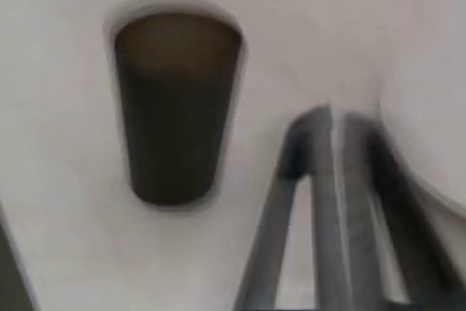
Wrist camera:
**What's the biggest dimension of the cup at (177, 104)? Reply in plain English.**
The span of the cup at (177, 104) along its longest direction is 127 millimeters.

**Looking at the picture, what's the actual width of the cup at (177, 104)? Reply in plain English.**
Edge to edge, the cup at (177, 104) spans 65 millimeters.

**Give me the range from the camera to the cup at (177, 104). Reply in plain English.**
The range from the camera to the cup at (177, 104) is 332 millimeters.

